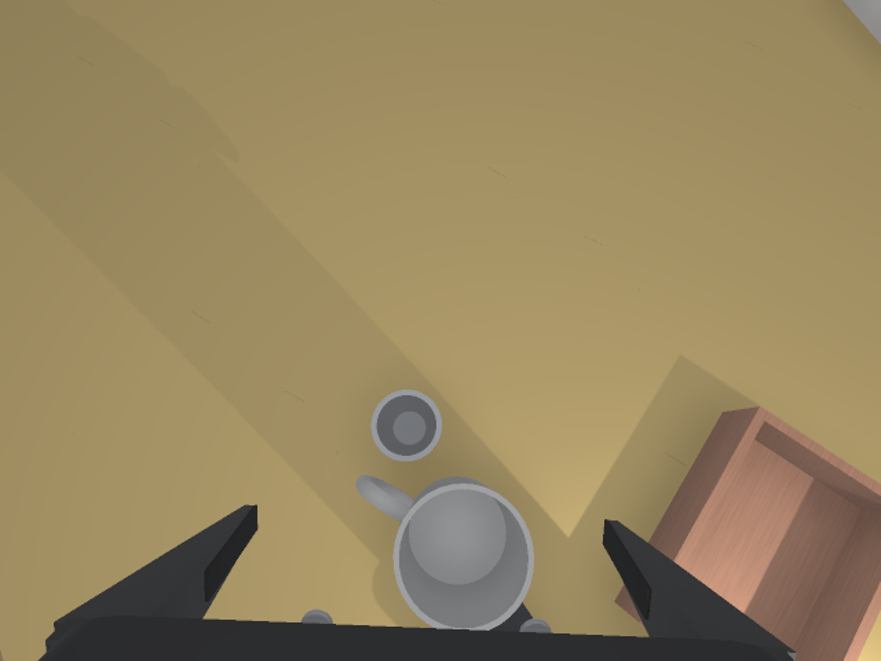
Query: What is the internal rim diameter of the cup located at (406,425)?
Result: 4.0 centimeters.
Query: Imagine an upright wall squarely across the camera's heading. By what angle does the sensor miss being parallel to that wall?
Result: 77 degrees.
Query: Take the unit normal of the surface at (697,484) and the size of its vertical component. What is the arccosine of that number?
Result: 90 degrees.
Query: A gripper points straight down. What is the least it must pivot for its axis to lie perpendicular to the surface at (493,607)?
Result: 90 degrees.
